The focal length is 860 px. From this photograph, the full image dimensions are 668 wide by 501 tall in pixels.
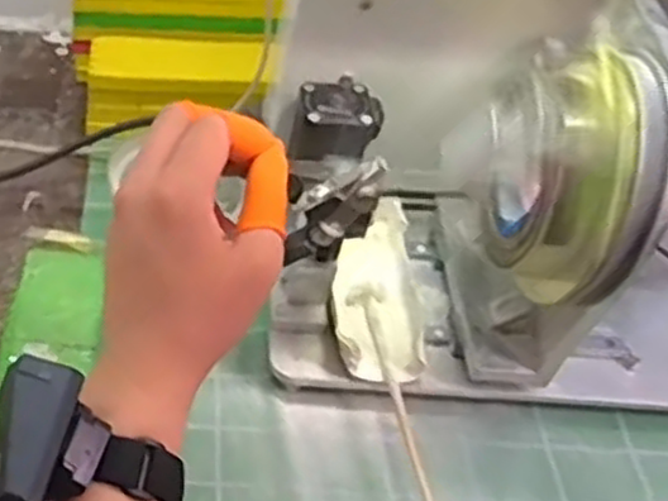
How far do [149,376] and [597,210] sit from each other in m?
0.21

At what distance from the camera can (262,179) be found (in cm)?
42.7

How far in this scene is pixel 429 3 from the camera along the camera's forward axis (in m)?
0.54

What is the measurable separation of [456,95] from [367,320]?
15.2cm

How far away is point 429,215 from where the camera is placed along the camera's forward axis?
600mm

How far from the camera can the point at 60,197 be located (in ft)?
1.99

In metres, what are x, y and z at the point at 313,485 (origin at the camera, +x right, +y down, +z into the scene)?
(-0.013, 0.131, 0.479)

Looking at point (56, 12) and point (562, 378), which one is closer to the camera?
point (562, 378)

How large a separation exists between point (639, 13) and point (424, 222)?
0.18 metres

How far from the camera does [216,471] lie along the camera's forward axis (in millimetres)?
472

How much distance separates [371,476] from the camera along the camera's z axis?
49.2 centimetres

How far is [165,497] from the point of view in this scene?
365mm

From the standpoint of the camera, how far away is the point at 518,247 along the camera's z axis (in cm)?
45.9

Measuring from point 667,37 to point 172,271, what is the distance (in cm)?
24.0

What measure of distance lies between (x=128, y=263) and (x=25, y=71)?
394mm

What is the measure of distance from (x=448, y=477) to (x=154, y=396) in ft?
0.63

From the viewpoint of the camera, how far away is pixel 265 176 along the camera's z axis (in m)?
0.43

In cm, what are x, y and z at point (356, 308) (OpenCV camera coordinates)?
(0.9, 3.7, 54.8)

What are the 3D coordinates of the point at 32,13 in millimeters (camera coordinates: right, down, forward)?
(-265, -209, 739)
